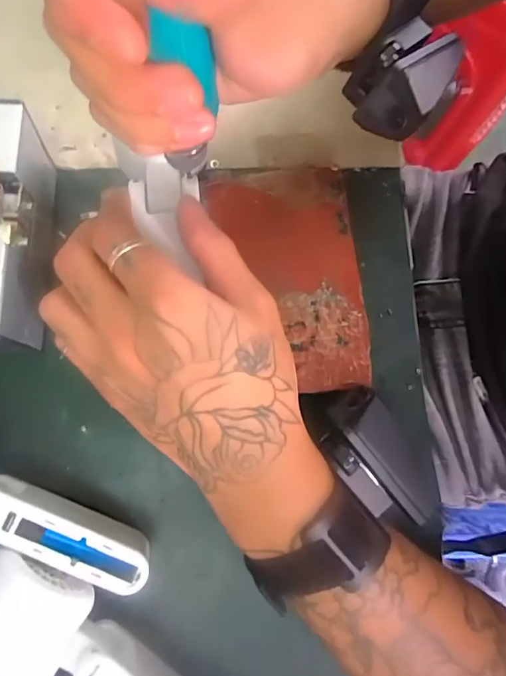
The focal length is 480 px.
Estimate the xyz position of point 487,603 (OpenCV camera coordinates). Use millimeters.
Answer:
(112, 129, 261)

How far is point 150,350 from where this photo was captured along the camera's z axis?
0.20 m

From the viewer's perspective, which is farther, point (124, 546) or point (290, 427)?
point (124, 546)

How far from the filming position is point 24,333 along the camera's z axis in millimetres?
251

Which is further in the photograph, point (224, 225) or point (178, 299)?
point (224, 225)

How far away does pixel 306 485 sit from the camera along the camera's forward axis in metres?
0.22

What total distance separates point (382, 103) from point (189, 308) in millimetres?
134

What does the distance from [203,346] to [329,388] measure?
9.9 centimetres

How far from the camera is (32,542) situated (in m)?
0.24

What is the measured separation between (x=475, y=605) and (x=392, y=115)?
237 millimetres

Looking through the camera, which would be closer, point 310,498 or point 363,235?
point 310,498

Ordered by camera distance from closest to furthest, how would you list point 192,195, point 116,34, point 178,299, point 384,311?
point 116,34 → point 178,299 → point 192,195 → point 384,311

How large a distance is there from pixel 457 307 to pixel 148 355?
31.1 centimetres

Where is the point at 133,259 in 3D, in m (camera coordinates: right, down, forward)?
(-0.054, -0.036, 0.204)

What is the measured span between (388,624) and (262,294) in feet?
0.51

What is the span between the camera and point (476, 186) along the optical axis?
18.10 inches

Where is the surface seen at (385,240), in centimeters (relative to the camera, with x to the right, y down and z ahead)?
(8.7, -6.8, 33.3)

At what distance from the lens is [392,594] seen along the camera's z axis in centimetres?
22.6

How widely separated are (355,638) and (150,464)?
14.1 centimetres

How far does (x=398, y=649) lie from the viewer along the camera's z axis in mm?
229

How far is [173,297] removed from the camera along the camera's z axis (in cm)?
20.3

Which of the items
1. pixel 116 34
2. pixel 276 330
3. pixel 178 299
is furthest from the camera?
pixel 276 330

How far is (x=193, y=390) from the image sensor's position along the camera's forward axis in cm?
20.7
